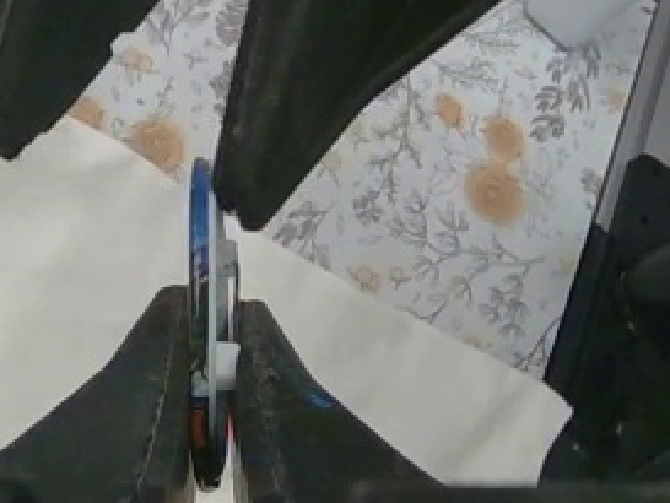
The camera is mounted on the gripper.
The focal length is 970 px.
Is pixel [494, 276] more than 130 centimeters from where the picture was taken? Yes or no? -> No.
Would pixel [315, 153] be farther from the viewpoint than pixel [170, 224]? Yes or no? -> No.
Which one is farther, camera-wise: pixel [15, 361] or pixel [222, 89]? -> pixel [222, 89]
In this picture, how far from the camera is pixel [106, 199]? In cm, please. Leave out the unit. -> 44.7
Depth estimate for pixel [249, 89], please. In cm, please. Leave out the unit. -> 11.4
